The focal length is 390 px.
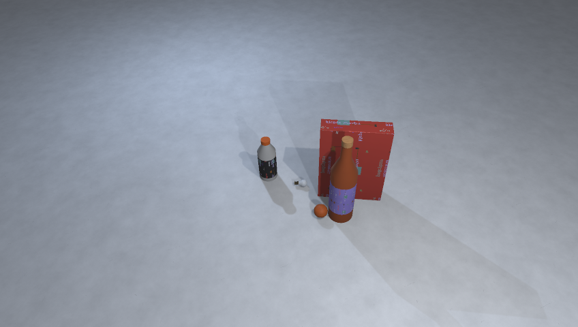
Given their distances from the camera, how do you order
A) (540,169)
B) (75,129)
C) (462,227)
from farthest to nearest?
(75,129)
(540,169)
(462,227)

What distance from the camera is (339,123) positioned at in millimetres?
1086

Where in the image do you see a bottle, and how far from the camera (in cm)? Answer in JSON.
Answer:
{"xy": [343, 184], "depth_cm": 106.3}

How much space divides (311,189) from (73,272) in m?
0.735

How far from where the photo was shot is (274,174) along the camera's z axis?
1.304 metres

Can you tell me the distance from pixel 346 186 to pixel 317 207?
0.483ft

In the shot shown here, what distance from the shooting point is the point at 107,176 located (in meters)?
1.353

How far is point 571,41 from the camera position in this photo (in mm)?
1957

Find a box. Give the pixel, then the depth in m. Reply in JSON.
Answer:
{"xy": [364, 154], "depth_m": 1.112}

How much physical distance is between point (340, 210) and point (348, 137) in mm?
248

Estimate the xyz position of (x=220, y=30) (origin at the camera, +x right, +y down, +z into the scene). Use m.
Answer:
(-0.380, -0.736, 2.154)

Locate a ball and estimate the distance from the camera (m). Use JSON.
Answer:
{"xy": [320, 210], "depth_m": 1.170}

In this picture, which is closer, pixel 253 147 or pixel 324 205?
pixel 324 205

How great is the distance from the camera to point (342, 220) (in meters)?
1.173

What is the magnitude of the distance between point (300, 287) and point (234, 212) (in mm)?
329

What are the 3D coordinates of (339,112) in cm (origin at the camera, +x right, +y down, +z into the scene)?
(20.8, -21.0, 158.6)

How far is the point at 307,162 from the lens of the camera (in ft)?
4.519

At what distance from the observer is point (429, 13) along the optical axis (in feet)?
7.351

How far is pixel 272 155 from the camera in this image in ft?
4.079

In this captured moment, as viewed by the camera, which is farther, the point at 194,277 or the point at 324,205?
the point at 324,205
